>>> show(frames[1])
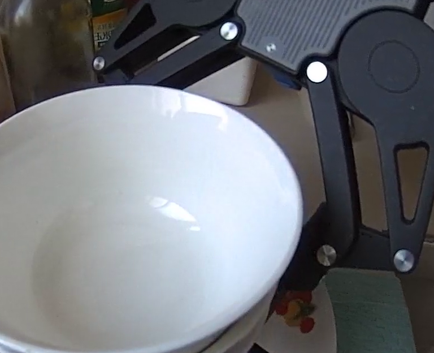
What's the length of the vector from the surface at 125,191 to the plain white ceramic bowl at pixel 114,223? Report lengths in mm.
~11 millimetres
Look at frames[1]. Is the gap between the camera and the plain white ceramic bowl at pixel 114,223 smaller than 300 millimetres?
Yes
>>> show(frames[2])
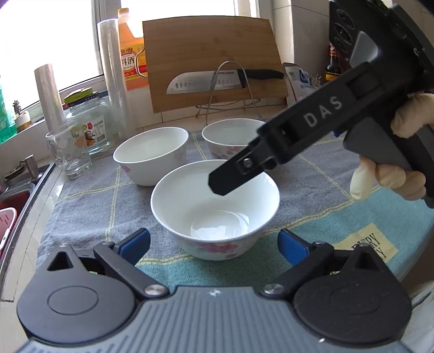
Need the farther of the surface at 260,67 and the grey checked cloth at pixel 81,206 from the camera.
The surface at 260,67
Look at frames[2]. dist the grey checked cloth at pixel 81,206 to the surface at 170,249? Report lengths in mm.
~169 millimetres
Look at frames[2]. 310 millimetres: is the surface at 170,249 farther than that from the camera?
No
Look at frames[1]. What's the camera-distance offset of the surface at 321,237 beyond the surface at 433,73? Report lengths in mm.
~30 millimetres
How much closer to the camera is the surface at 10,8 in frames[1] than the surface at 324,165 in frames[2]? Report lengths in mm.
52 millimetres
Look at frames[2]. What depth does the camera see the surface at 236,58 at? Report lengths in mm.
~427 millimetres
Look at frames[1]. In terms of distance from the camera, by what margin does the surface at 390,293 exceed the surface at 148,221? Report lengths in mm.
~90 millimetres
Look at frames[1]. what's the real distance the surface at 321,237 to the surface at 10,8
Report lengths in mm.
~242 millimetres
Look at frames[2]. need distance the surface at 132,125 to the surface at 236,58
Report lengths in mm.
~302 millimetres
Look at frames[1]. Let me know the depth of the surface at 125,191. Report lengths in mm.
~144 millimetres
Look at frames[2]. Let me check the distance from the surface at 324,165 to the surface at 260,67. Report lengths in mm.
~307 millimetres
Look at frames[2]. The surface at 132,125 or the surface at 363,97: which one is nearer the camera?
The surface at 363,97
